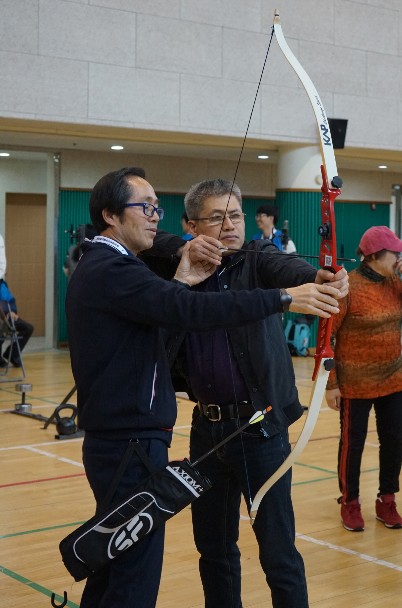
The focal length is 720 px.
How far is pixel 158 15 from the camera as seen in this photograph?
304 inches

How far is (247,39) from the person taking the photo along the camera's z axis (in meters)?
8.25

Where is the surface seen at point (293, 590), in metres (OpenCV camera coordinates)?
(0.24, 0.74, 1.85)

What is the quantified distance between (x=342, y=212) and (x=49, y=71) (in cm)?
529

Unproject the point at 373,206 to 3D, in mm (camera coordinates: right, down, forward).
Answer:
(2732, -1546, 11406)

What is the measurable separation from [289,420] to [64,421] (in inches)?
131

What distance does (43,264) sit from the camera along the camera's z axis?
1082 cm

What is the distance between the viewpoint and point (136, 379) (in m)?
1.64

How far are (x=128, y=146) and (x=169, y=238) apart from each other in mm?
7220

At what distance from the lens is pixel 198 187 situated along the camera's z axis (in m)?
2.08

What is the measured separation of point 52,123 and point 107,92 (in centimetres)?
67

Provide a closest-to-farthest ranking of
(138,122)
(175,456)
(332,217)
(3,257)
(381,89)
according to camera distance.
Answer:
(332,217) < (175,456) < (3,257) < (138,122) < (381,89)

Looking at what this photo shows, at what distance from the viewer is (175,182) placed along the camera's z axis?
33.4ft

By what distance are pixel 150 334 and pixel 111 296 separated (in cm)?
15

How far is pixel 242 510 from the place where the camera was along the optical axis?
3531 millimetres

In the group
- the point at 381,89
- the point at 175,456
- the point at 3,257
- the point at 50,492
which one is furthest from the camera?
the point at 381,89

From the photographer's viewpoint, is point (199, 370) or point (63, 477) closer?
point (199, 370)

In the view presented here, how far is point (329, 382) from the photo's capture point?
3.23 meters

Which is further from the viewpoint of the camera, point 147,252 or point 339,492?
point 339,492

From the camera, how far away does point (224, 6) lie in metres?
8.13

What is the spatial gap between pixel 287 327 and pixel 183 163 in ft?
9.35

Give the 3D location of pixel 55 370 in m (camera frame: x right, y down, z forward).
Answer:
(-1.62, 0.73, 7.98)

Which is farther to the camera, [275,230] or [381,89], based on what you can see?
[381,89]
